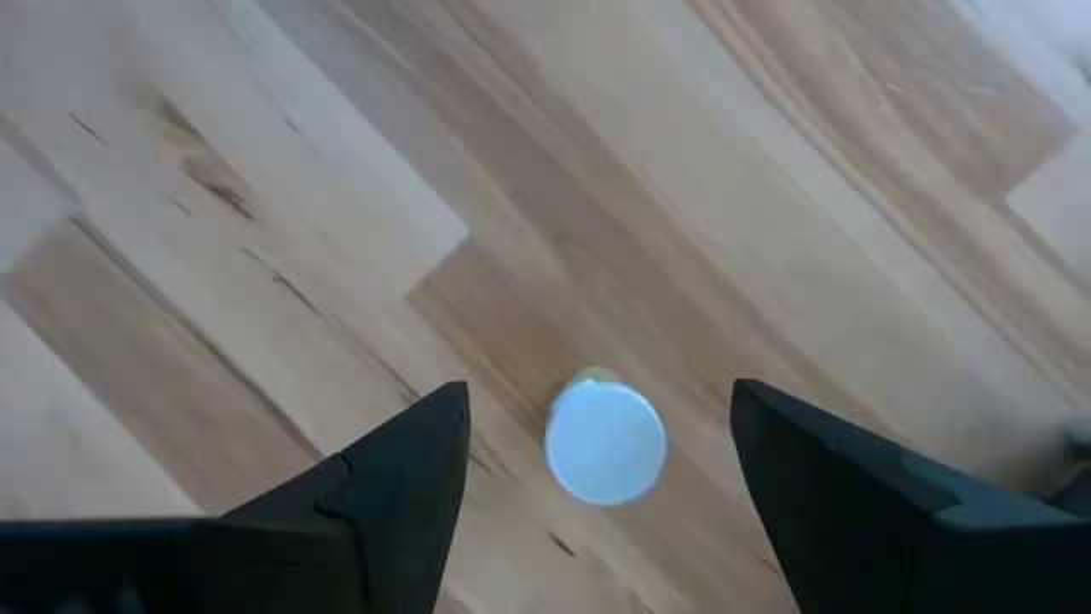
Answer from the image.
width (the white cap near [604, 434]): 2.6 centimeters
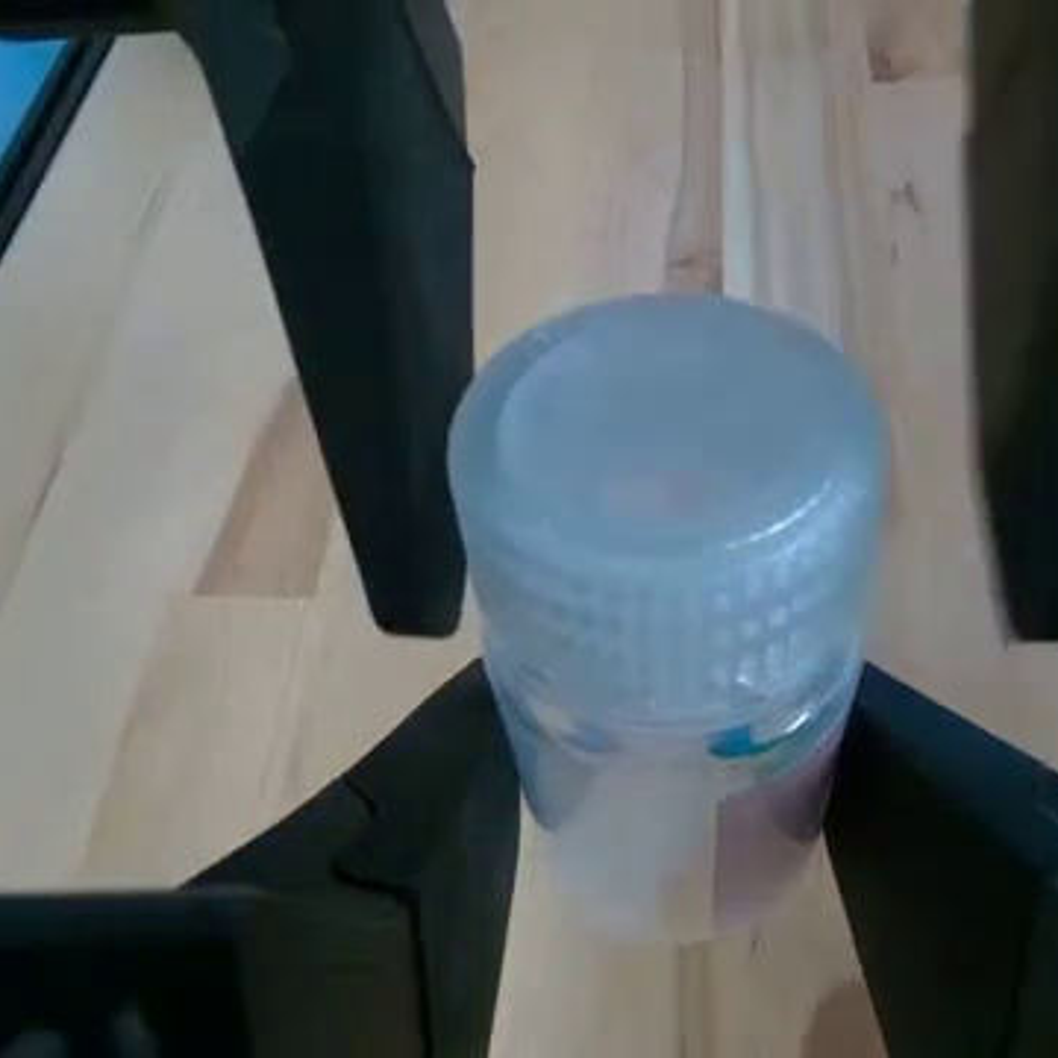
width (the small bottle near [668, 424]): 3.0 centimeters
